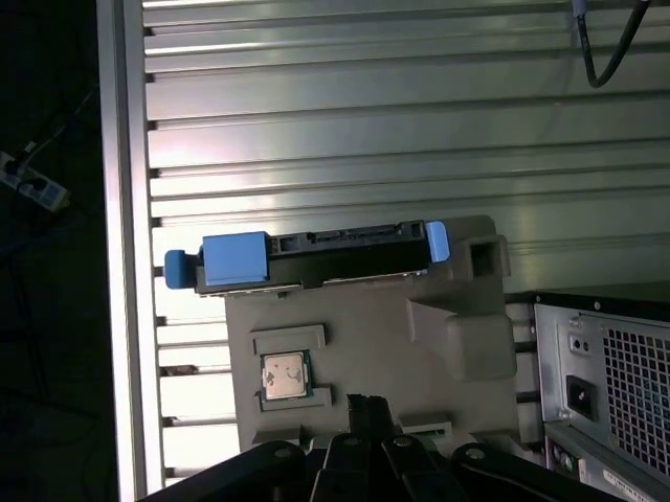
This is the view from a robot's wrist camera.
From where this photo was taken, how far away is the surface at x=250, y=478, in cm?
roughly 9.6 cm

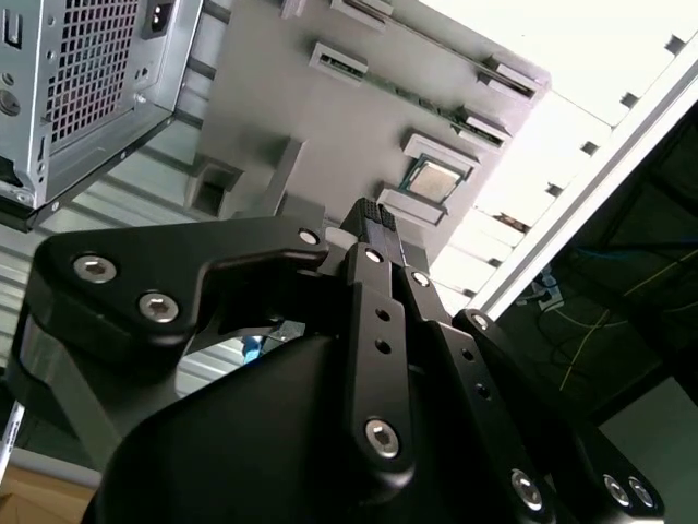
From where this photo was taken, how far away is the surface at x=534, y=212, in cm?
roughly 36.0 cm

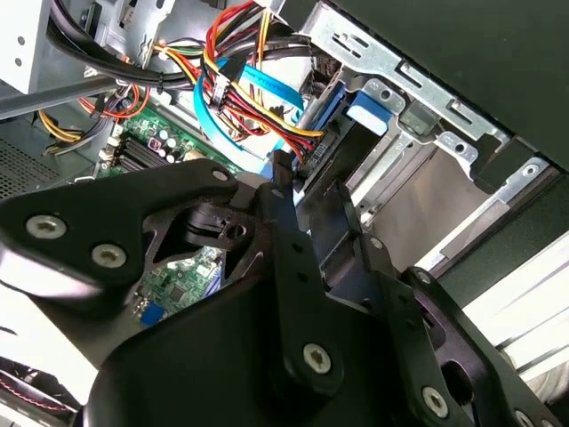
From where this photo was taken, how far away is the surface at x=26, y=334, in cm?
roughly 6.7 cm

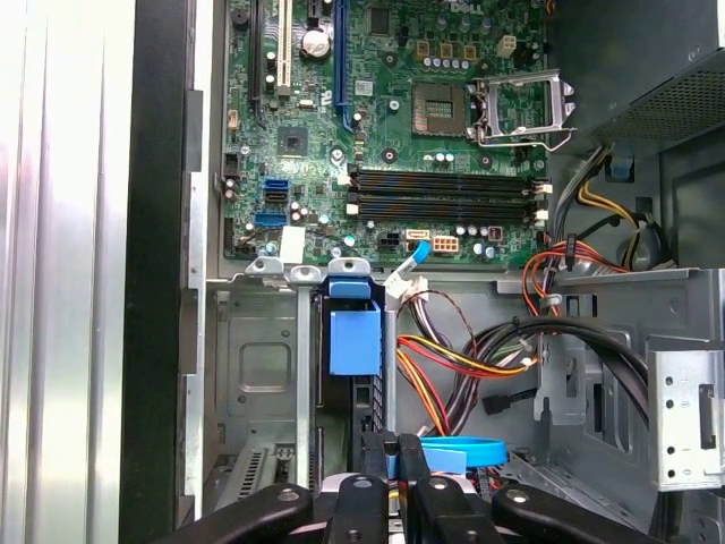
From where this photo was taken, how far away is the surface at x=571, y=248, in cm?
roughly 30.5 cm

